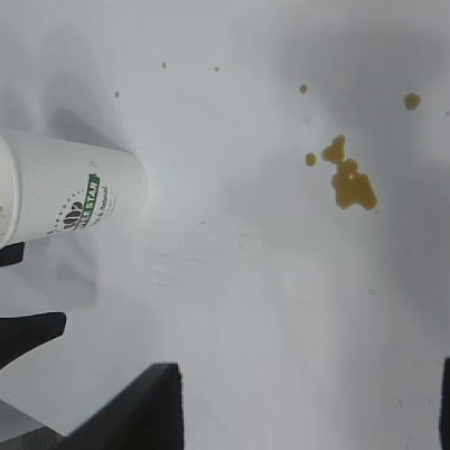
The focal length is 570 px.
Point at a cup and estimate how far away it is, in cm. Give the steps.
Location: (26, 187)
Edges: (38, 237), (58, 140)
Size in pixels = √((58 − 38)² + (237 − 140)²) = 99 px
Real size ≈ 6.3 cm
Depth = focal length × real size / size in pixels = 570 × 6.3 / 99 = 36.3 cm
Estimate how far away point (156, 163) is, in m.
0.44
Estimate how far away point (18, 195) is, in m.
0.33
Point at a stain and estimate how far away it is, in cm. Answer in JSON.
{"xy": [412, 100], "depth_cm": 32.7}
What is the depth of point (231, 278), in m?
0.41
